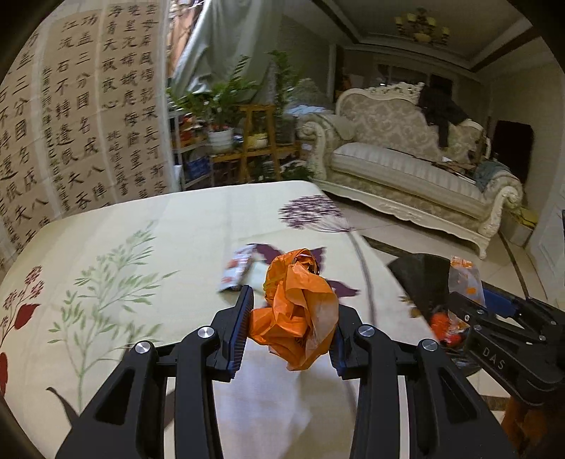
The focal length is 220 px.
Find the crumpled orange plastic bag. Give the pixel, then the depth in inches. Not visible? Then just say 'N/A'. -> (298, 311), 3.8 inches
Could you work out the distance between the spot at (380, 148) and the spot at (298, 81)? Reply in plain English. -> I'd say 32.2 inches.
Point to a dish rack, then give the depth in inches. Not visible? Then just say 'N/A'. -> N/A
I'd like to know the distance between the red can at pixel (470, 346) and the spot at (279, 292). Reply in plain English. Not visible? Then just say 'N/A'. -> N/A
